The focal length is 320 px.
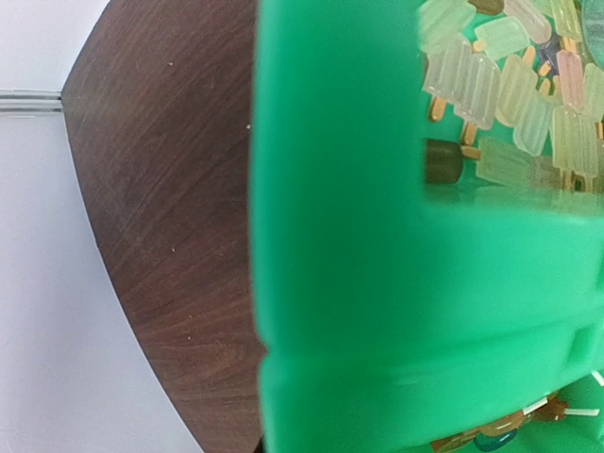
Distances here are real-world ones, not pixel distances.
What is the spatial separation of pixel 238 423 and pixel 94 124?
37.1 cm

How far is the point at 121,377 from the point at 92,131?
0.30m

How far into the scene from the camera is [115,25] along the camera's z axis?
264mm

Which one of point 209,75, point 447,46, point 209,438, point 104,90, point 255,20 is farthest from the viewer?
point 209,438

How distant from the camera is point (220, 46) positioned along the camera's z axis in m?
0.20

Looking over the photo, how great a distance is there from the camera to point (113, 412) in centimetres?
29.2

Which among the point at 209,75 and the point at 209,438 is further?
the point at 209,438

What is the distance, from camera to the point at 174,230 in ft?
0.85

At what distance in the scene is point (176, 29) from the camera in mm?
220

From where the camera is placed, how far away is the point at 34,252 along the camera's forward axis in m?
0.30

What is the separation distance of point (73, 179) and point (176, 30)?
28.8 centimetres

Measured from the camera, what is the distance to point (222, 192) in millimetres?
224

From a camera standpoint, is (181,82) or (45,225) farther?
(45,225)

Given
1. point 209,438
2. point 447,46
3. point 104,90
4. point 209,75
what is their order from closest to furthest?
point 447,46 → point 209,75 → point 104,90 → point 209,438

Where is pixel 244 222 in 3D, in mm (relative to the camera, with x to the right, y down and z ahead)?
(-45, -10, 219)

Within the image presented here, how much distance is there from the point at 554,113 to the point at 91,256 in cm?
46.8

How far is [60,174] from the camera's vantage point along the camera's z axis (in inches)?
14.20

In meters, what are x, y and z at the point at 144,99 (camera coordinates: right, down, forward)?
(-0.154, -0.127, 0.251)

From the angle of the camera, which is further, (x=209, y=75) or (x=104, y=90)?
(x=104, y=90)

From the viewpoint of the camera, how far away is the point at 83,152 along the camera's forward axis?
0.33m

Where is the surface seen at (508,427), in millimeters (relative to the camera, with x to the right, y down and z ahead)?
(88, 84, 104)

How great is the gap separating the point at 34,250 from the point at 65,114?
205 mm

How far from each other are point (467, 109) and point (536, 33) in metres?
0.06
